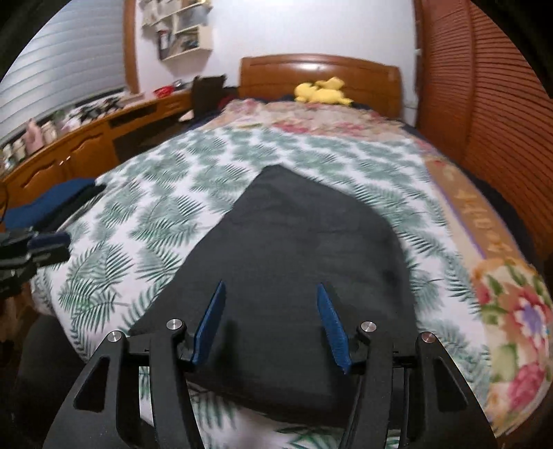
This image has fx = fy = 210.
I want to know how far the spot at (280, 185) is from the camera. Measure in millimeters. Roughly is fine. 318 mm
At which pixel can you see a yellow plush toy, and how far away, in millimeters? (321, 92), 1384 mm
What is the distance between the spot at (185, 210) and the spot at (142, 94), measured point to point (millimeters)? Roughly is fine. 1922 mm
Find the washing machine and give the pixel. This image doesn't seem to have a washing machine in it.
